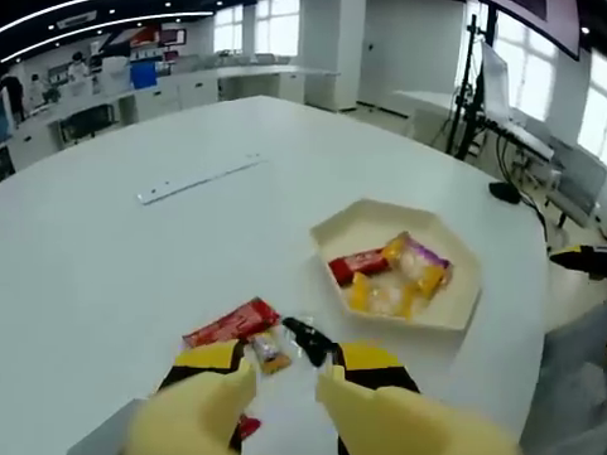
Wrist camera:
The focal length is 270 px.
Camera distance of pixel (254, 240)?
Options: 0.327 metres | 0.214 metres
0.327 metres
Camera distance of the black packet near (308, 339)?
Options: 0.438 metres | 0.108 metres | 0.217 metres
0.217 metres
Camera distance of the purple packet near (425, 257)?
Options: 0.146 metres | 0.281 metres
0.281 metres
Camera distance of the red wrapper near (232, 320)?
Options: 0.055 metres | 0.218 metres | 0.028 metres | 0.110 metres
0.218 metres
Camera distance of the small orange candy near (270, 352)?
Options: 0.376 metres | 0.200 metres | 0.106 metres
0.200 metres
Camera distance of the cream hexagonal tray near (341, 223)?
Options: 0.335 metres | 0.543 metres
0.335 metres
